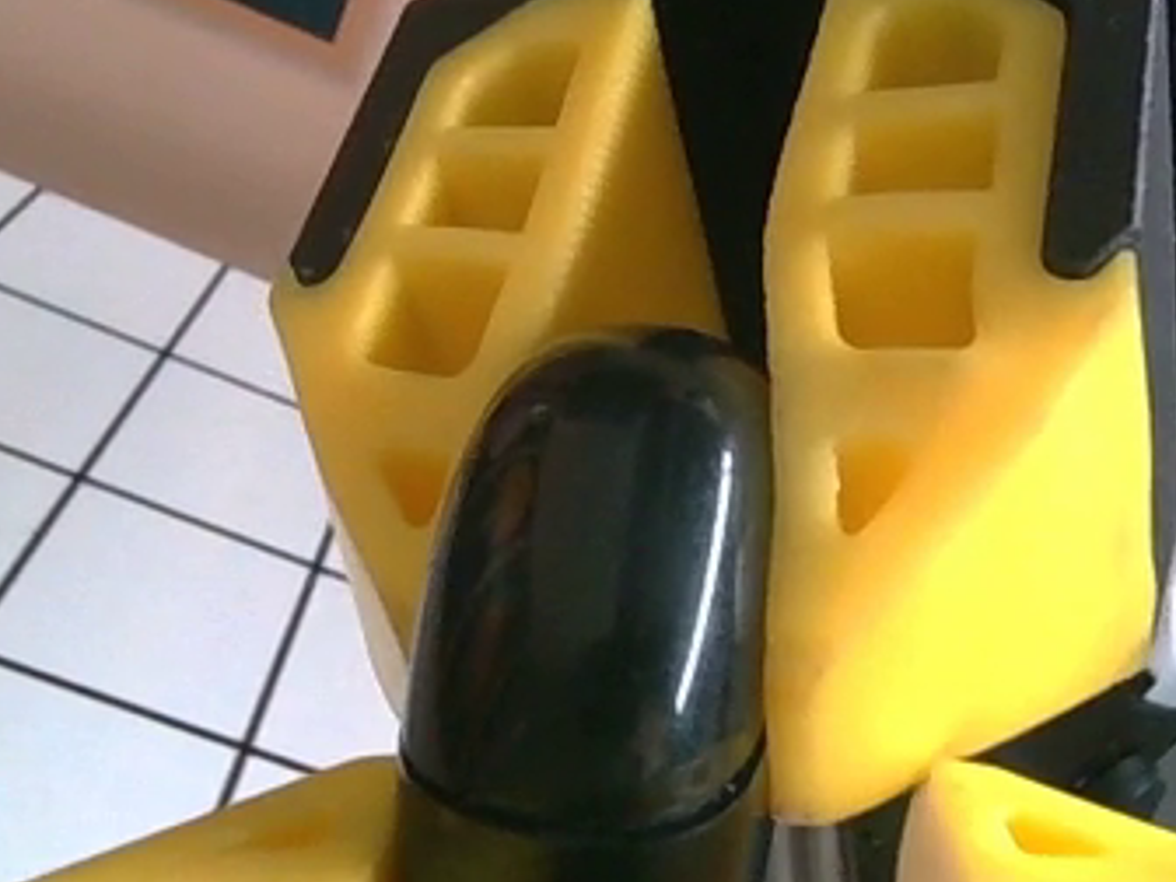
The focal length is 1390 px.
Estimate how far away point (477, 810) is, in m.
0.069
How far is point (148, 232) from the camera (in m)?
0.709
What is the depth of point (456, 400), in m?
0.100
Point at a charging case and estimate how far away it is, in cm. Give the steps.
Location: (586, 743)
Endpoints: (404, 726), (764, 726)
Size in pixels = 764 − 404 = 360 px
Physical size ≈ 1.9 cm
Depth = focal length × physical size ÷ size in pixels = 1390 × 1.9 ÷ 360 = 7.3 cm
